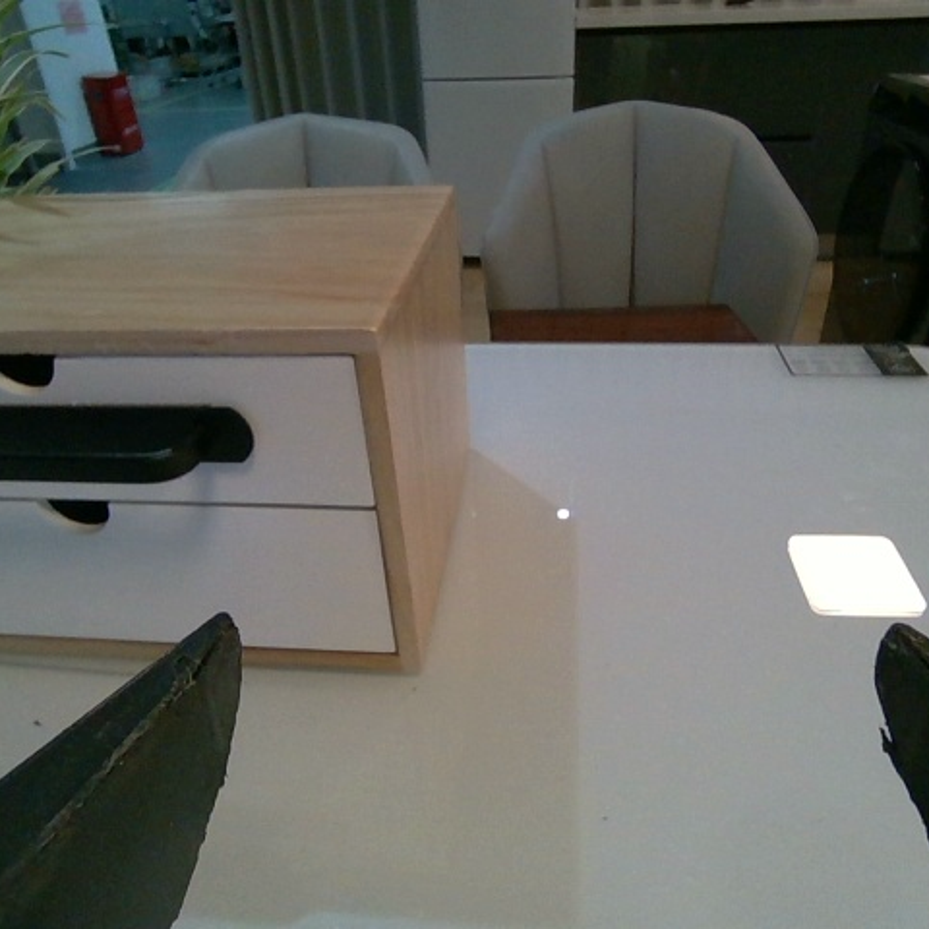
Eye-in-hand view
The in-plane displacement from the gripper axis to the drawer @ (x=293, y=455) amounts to 0.10 m left and 0.11 m down.
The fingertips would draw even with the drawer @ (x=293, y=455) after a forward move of 0.25 m.
